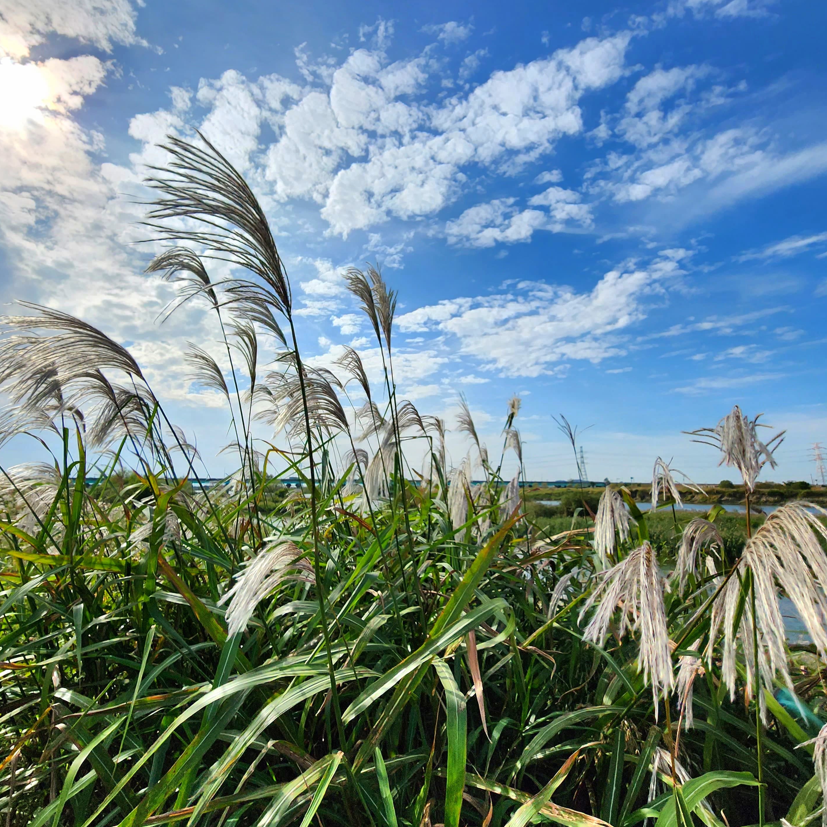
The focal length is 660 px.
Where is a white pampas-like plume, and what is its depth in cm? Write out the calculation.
Position in the image: (802, 582)
Edge pixels: (731, 697), (820, 509)
Size in the image = sqrt((820 - 731)^2 + (697 - 509)^2) = 208 px
Physical size ≈ 30.0 cm
Depth = focal length * physical size / size in the image = 660 * 30.0 / 208 = 95.2 cm
